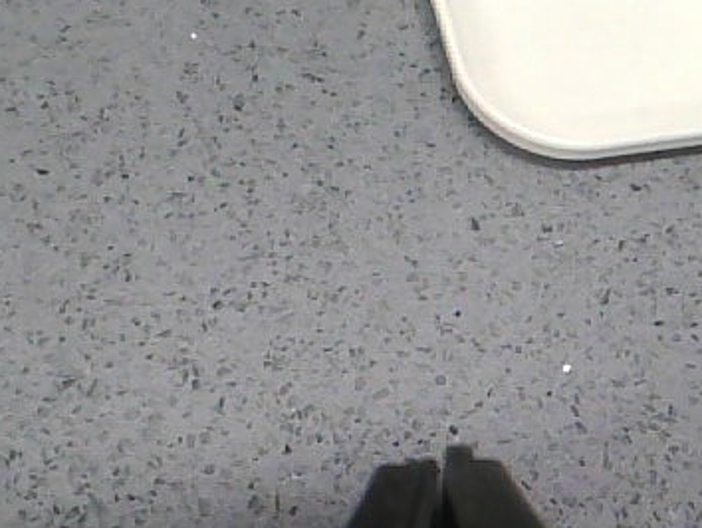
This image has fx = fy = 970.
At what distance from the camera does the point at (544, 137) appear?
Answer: 26.8 cm
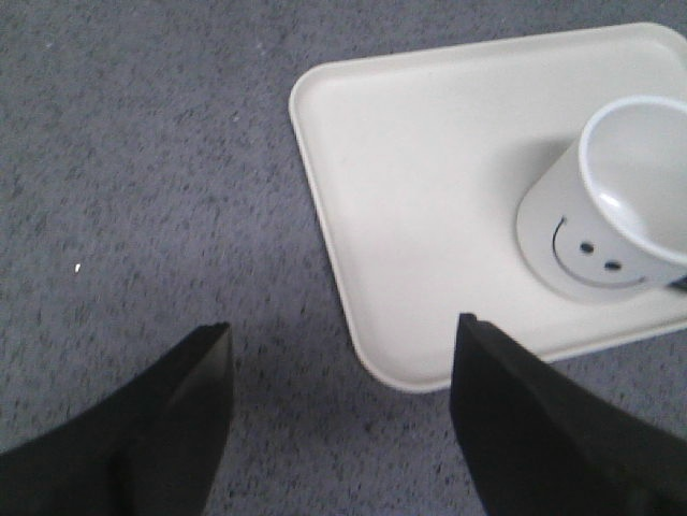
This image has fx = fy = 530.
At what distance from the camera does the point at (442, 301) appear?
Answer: 30.4 cm
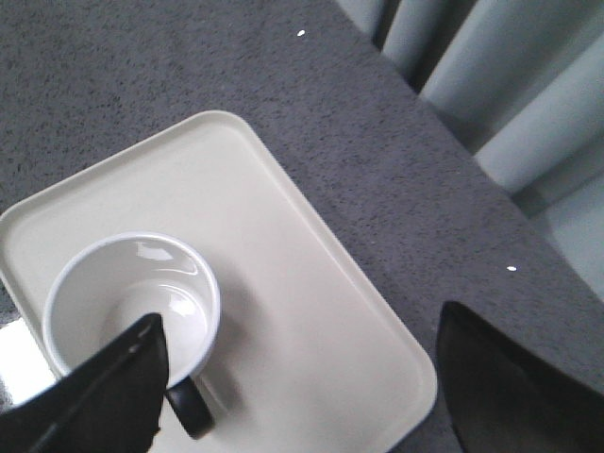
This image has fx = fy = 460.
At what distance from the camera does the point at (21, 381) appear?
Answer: 31.1 cm
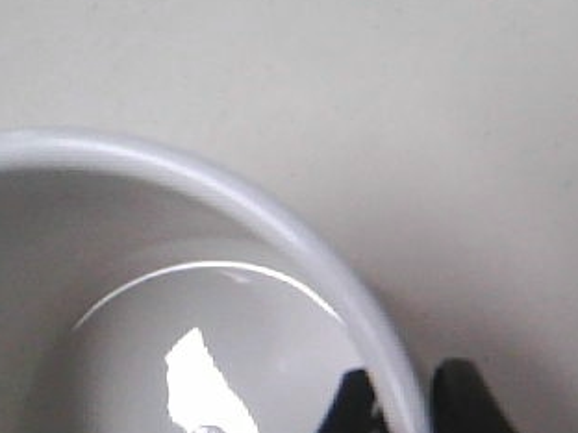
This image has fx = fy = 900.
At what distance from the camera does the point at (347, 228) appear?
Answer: 19.1 cm
